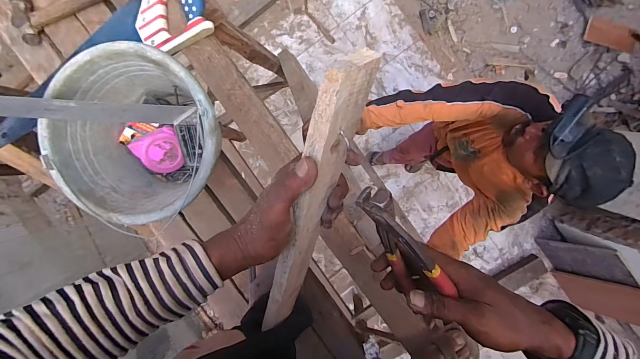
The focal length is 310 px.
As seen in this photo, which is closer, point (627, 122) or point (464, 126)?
point (464, 126)

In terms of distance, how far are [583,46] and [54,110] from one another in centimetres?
253.4

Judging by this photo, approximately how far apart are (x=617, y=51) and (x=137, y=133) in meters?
2.56

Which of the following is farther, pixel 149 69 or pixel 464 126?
pixel 464 126

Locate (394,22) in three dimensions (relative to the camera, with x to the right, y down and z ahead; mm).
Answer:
(459, -971, 1902)

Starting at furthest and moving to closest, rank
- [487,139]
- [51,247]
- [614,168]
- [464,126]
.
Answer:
[51,247], [464,126], [487,139], [614,168]

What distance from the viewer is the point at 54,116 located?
42.1 cm

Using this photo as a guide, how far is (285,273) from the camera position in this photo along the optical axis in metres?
0.33

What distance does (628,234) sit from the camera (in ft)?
4.59

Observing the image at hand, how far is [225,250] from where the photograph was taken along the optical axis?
27.3 centimetres

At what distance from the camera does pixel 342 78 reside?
0.21m

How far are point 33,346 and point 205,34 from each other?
0.49m

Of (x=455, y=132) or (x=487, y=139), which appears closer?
(x=487, y=139)

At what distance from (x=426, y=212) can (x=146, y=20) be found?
5.914 ft

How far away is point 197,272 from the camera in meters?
0.26

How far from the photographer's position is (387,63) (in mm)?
1939

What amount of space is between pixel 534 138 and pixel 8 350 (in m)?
0.82

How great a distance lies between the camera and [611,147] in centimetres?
58.2

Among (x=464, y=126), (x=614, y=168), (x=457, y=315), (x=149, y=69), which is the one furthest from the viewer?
(x=464, y=126)

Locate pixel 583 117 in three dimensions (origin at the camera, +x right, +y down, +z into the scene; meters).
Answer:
(0.507, -0.119, 0.590)

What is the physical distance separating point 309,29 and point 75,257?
1.98 m

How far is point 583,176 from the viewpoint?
59.5 centimetres

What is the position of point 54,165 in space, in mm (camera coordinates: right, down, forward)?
(-364, -19, 422)
